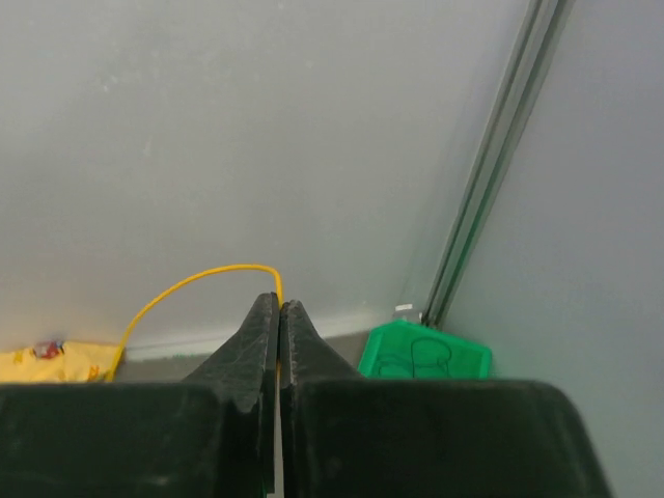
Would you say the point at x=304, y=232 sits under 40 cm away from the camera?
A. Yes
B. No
B.
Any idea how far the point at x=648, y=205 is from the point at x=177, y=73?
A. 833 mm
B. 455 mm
B.
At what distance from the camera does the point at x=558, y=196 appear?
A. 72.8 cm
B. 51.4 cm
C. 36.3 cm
B.
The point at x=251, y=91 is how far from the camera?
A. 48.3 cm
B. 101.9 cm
A.
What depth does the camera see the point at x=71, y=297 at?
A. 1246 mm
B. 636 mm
B.
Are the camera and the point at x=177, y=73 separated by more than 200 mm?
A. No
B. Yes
B.
